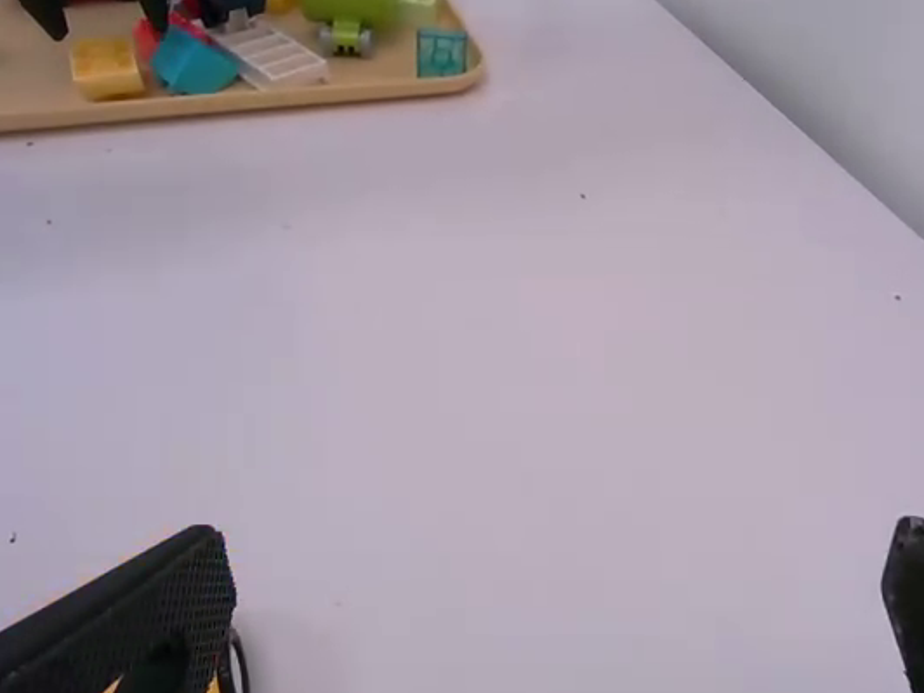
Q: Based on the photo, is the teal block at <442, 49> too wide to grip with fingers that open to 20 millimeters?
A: yes
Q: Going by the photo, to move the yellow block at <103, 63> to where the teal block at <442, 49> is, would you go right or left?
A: right
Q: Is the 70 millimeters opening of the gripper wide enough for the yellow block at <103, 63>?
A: yes
